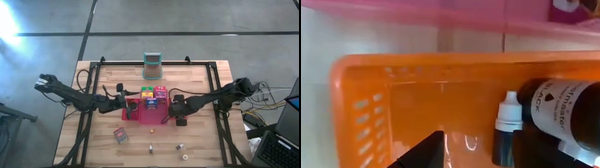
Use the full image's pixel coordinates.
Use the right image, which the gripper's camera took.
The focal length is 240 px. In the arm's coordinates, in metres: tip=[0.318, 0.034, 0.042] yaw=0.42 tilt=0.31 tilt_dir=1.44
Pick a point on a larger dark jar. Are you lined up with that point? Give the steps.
Larger dark jar: pixel (585, 115)
Going straight down, the gripper lands at: (464, 123)
Offset right in the image ≈ 0.041 m
Offset up in the image ≈ 0.015 m
Image right, in the arm's axes = (cos(yaw), sin(yaw)) = (cos(0.42), sin(0.42)) = (0.913, 0.408)
Image up, in the arm's axes = (-sin(yaw), cos(yaw)) = (-0.408, 0.913)
Move = offset right · image right + offset up · image up = 0.041 · (0.913, 0.408) + 0.015 · (-0.408, 0.913) = (0.031, 0.030) m
Goal = tip + move = (0.318, 0.034) + (0.031, 0.030) = (0.349, 0.064) m
Distance to move = √(0.031² + 0.030²) = 0.043 m
Lined up (within 0.02 m)? 0.043 ≥ 0.02, so no
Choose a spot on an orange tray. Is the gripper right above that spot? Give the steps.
Orange tray: pixel (412, 90)
Going straight down, the gripper lands at: (464, 123)
Offset right in the image ≈ -0.034 m
Offset up in the image ≈ 0.022 m
Image right, in the arm's axes = (cos(yaw), sin(yaw)) = (cos(0.42), sin(0.42)) = (0.913, 0.408)
Image up, in the arm's axes = (-sin(yaw), cos(yaw)) = (-0.408, 0.913)
Move = offset right · image right + offset up · image up = -0.034 · (0.913, 0.408) + 0.022 · (-0.408, 0.913) = (-0.040, 0.006) m
Goal = tip + move = (0.318, 0.034) + (-0.040, 0.006) = (0.278, 0.040) m
Distance to move = √((-0.040)² + 0.006²) = 0.040 m
Lined up (within 0.02 m)? 0.040 ≥ 0.02, so no
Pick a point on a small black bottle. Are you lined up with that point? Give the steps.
Small black bottle: pixel (506, 136)
Going straight down, the gripper lands at: (464, 123)
Offset right in the image ≈ 0.024 m
Offset up in the image ≈ -0.006 m
Image right, in the arm's axes = (cos(yaw), sin(yaw)) = (cos(0.42), sin(0.42)) = (0.913, 0.408)
Image up, in the arm's axes = (-sin(yaw), cos(yaw)) = (-0.408, 0.913)
Move = offset right · image right + offset up · image up = 0.024 · (0.913, 0.408) + (-0.006) · (-0.408, 0.913) = (0.024, 0.004) m
Goal = tip + move = (0.318, 0.034) + (0.024, 0.004) = (0.342, 0.038) m
Distance to move = √(0.024² + 0.004²) = 0.024 m
Lined up (within 0.02 m)? 0.024 ≥ 0.02, so no
